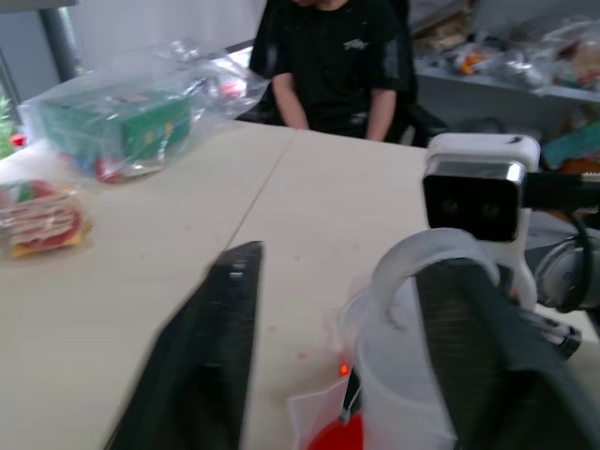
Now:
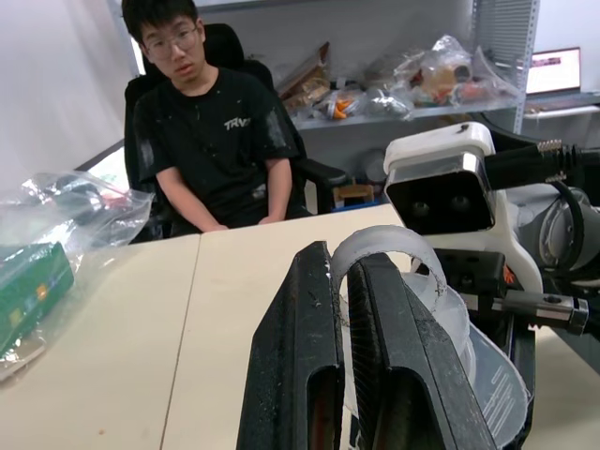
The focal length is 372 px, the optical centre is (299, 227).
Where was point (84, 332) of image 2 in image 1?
[190, 167]
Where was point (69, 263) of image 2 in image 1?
[191, 114]
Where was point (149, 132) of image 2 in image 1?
[277, 37]
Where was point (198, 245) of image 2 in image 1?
[291, 136]
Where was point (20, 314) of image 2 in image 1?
[152, 136]
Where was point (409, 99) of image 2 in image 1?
[549, 72]
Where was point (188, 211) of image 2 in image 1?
[290, 117]
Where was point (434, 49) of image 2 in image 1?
out of view
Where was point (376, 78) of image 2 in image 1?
[520, 39]
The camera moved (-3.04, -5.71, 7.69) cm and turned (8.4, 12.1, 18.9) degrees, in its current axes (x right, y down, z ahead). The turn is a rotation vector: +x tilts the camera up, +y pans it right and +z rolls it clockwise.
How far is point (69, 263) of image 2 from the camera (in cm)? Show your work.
Same point in image 1: (191, 114)
Lens distortion: small
With the camera's turn undone = (191, 114) rotated by (-8.4, -12.1, -18.9) degrees = (79, 219)
Shift in y = 219 - 263 = -44 px
Pixels from centre = 219 - 227 = -8 px
Depth = (focal length * move down - pixels from centre * move ahead) / shift = (372 * (-5.71) - (-8) * 7.69) / (-44) = (-2124.12 - (-61.52)) / (-44) = -2062.6 / (-44) = 46.9 cm
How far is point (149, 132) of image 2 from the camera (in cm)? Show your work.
Same point in image 1: (277, 37)
Lens distortion: small
With the camera's turn undone = (277, 37) rotated by (-8.4, -12.1, -18.9) degrees = (149, 123)
Shift in y = 123 - 132 = -9 px, too small to triangulate
Estimated depth ≈ 99.5 cm
